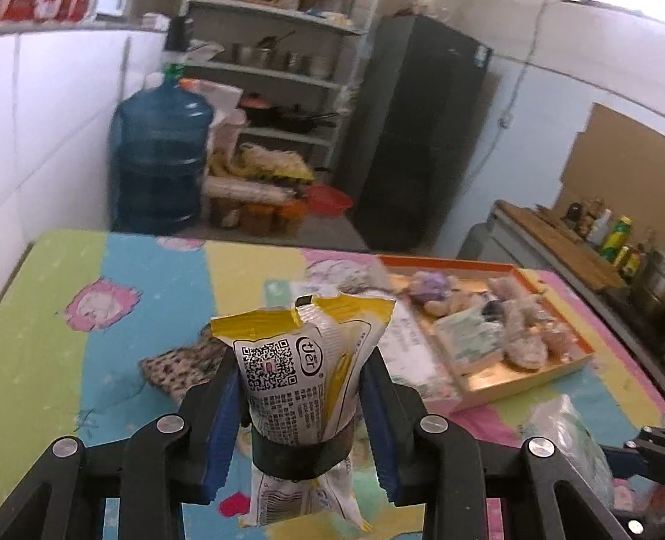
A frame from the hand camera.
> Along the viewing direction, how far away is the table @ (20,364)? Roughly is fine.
0.22 m
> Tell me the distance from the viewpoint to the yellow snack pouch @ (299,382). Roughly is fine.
0.11 m
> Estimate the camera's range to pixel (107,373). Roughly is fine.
0.25 m
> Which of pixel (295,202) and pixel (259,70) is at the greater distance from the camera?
pixel (259,70)
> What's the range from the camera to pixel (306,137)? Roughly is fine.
2.02 m
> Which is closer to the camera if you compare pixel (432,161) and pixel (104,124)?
pixel (104,124)
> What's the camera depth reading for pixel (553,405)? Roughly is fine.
0.14 m
